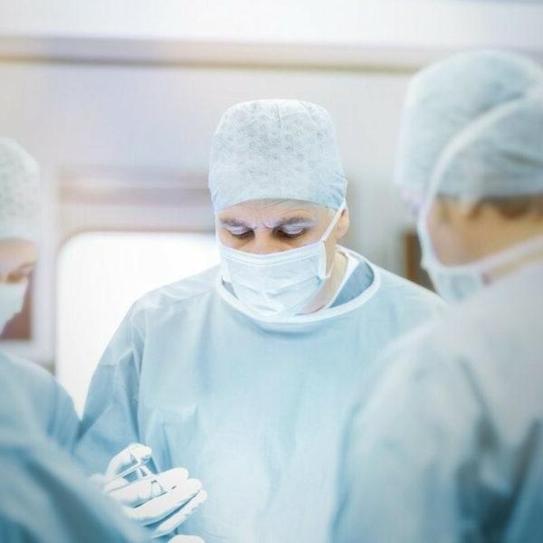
The latex glove near (152, 491) is approximately 0.1 m in width.
The span of the surgical cap near (276, 156) from edge to edge is 0.2 m.
Relative to the camera, the face mask near (278, 276) sits at a depth of 1.8 m.
